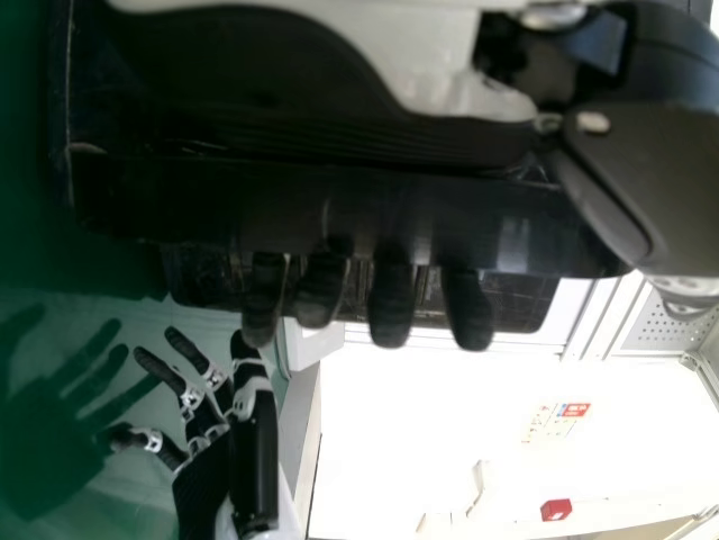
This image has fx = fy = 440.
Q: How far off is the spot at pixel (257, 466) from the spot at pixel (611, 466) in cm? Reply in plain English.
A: 103.7 cm or so.
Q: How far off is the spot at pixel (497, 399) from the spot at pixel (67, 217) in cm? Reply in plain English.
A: 78.5 cm or so.
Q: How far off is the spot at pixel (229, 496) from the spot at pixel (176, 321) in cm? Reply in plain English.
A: 14.9 cm or so.
